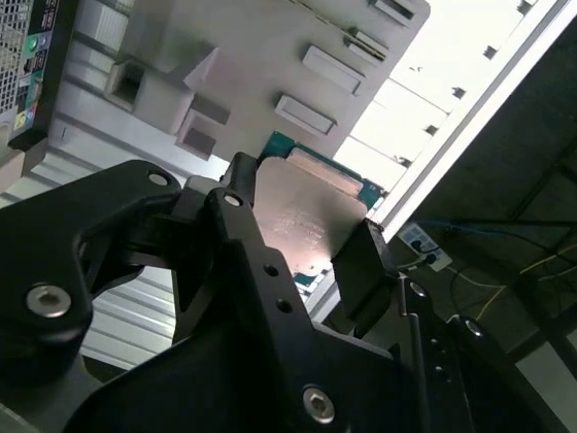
- does the point at (88, 117) sit closer to the lens than the point at (289, 374) does
Yes or no?
- no
- From the viewpoint of this shot, is the point at (159, 124) under 50 cm away? Yes or no?
- yes
- Do you think the point at (204, 47) or the point at (46, 257) is closer to the camera?
- the point at (46, 257)
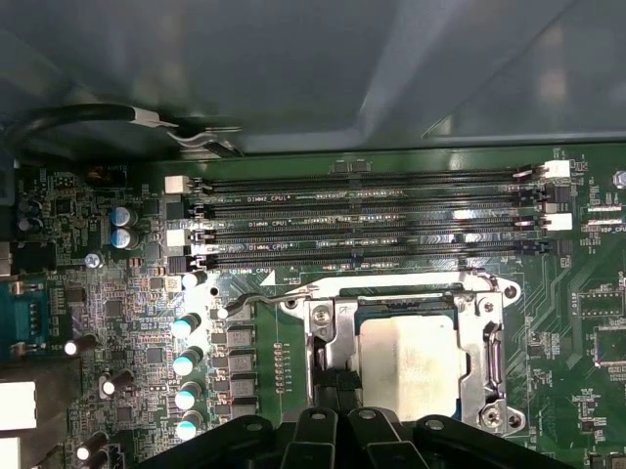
- does the point at (469, 116) sit closer to the lens than the point at (73, 242) does
Yes or no?
- yes
- From the viewpoint of this shot, is the point at (24, 286) under 30 cm away? Yes or no?
- yes
- Do you think the point at (287, 303) or the point at (30, 54) is closer to the camera?
- the point at (30, 54)
